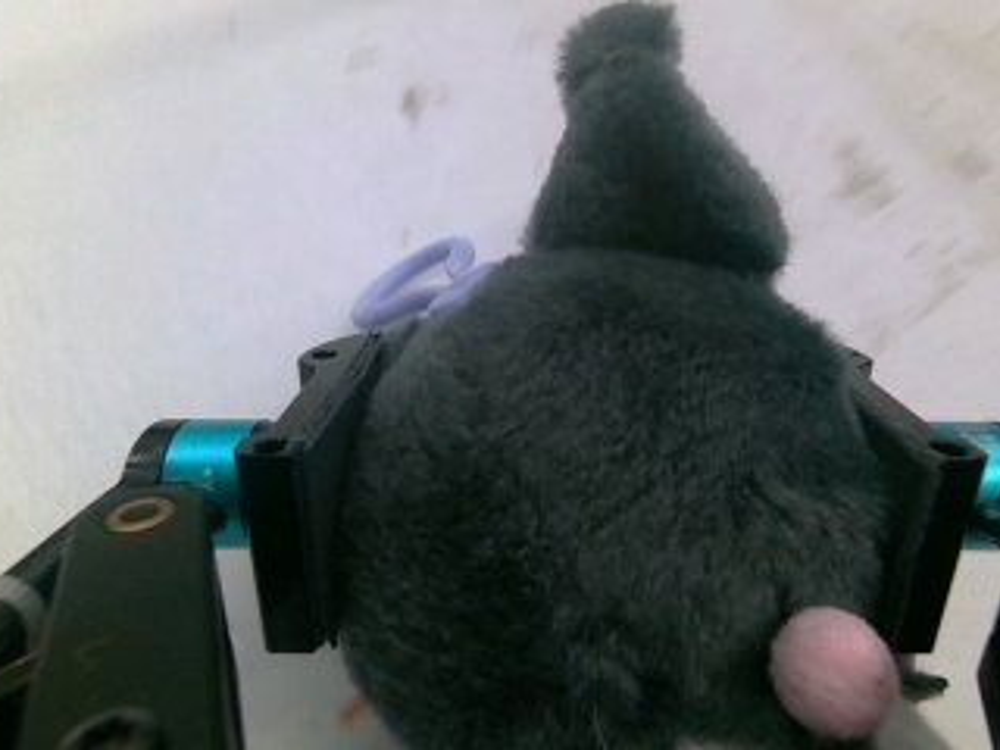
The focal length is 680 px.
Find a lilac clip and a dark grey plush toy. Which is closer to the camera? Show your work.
Lilac clip: at (410, 282), depth ≈ 15.1 cm
Dark grey plush toy: at (620, 470), depth ≈ 7.0 cm
Compare the depths: 7.0 < 15.1
Answer: dark grey plush toy
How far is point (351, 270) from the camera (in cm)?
15.2
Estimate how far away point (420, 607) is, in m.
0.072
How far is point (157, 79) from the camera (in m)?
0.176
